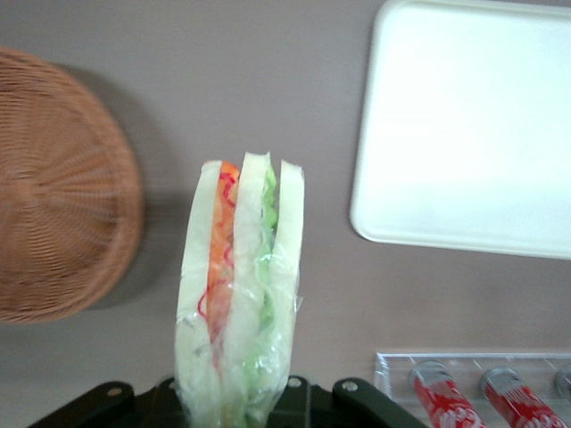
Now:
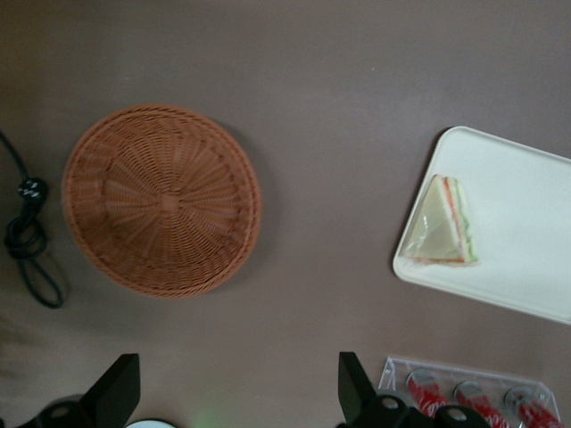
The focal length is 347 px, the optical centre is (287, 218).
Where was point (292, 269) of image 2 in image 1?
hidden
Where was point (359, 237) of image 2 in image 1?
hidden
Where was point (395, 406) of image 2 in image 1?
on the gripper
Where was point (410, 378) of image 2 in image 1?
[415, 376]
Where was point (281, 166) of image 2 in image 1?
[165, 112]
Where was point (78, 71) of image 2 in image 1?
out of view
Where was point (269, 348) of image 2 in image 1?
hidden
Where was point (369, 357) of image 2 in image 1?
[352, 356]
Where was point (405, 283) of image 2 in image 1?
[377, 244]
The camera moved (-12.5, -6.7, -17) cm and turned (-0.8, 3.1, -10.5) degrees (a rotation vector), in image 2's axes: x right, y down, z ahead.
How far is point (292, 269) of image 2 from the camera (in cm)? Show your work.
In image 1: hidden, so can't triangulate
Depth ≈ 59.5 cm
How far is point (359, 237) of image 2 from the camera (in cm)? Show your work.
In image 1: hidden, so can't triangulate
Depth ≈ 58.2 cm
